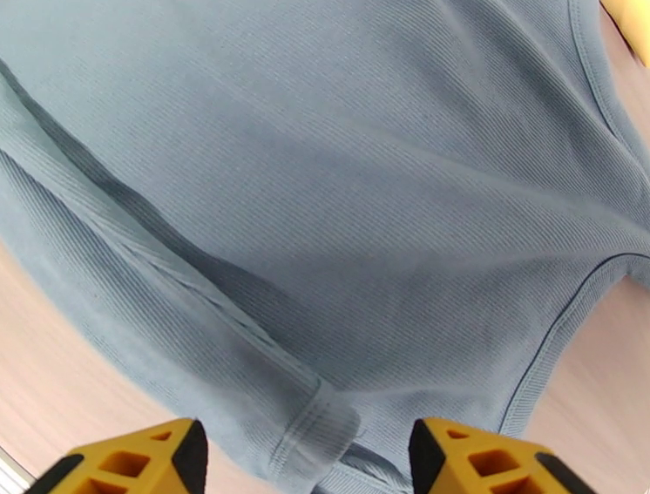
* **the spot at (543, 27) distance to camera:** 123 millimetres
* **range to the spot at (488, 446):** 69 millimetres
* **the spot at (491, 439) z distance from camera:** 71 millimetres
